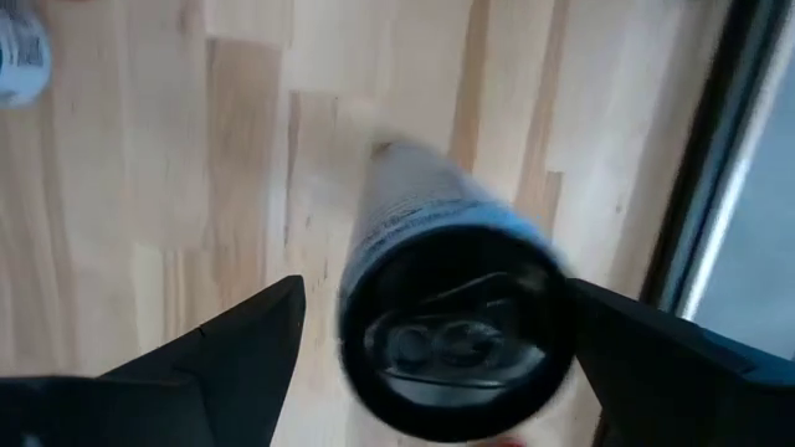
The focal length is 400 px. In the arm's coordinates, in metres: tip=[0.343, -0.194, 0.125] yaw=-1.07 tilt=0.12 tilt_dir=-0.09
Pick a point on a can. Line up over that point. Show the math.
Can: pixel (456, 334)
Where the gripper would land: (444, 291)
Offset right in the picture ≈ 0.000 m
Offset up in the picture ≈ -0.001 m
Picture right, in the arm's axes = (cos(yaw), sin(yaw)) = (cos(-1.07), sin(-1.07)) = (0.480, -0.877)
Picture up, in the arm's axes = (-sin(yaw), cos(yaw)) = (0.877, 0.480)
Move = offset right × picture right + offset up × picture up = 0.000 × (0.480, -0.877) + (-0.001) × (0.877, 0.480) = (-0.001, 0.000) m
Goal = tip + move = (0.343, -0.194) + (-0.001, 0.000) = (0.342, -0.194) m
Length of the move = √((-0.001)² + 0.000²) = 0.001 m
Lined up before moving (within 0.02 m)? 0.001 < 0.02, so yes
